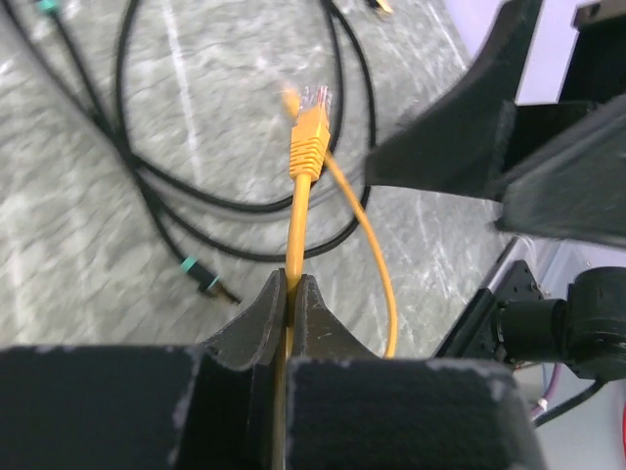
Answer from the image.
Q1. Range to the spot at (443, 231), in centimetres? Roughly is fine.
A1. Close to 40 centimetres.

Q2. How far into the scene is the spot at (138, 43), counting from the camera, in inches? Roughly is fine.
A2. Roughly 10 inches.

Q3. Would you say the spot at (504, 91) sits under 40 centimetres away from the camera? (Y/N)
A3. Y

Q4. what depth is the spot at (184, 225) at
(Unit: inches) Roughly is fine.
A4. About 9 inches.

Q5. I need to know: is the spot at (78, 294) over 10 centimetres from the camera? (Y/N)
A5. Y

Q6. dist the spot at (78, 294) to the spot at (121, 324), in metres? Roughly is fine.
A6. It's about 0.03 metres.

